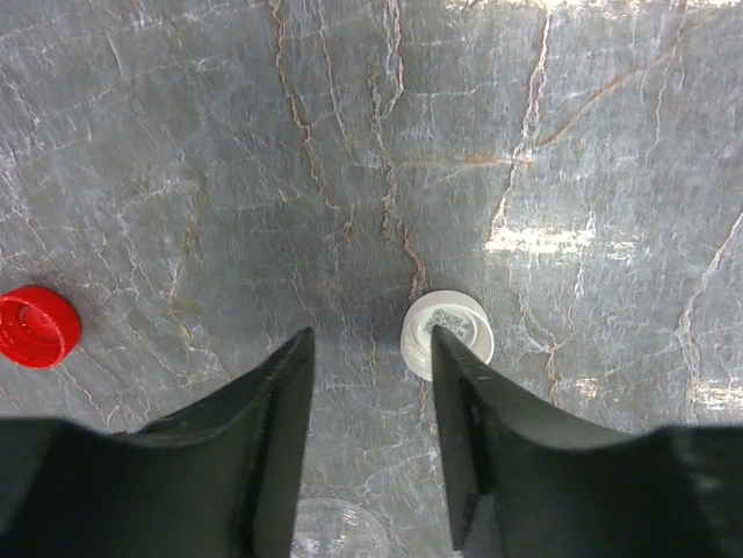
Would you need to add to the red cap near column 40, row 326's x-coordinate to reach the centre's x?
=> yes
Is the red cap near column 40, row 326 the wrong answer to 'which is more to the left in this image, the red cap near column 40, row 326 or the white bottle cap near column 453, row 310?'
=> no
